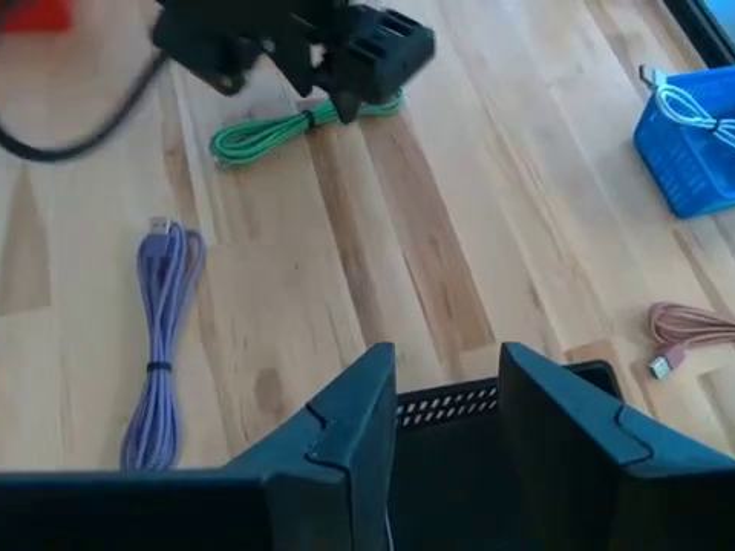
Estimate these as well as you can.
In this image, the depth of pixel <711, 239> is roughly three hundred eighty-nine millimetres.
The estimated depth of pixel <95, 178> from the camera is three hundred sixty-four millimetres.
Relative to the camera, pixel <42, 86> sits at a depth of three hundred ninety millimetres.
